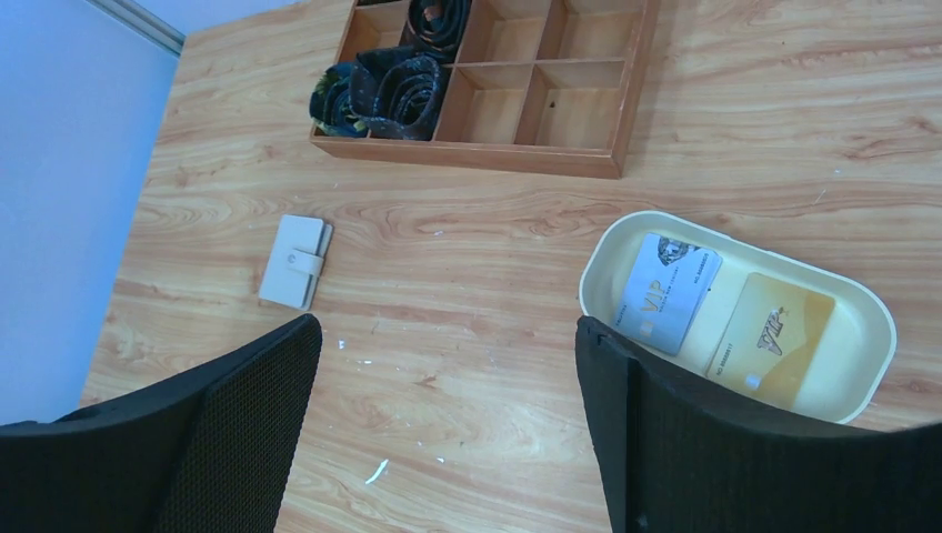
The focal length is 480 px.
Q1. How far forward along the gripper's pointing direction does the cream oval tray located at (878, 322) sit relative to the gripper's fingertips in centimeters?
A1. 8.4 cm

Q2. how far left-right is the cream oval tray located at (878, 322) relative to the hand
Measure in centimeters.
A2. right by 26.6 cm

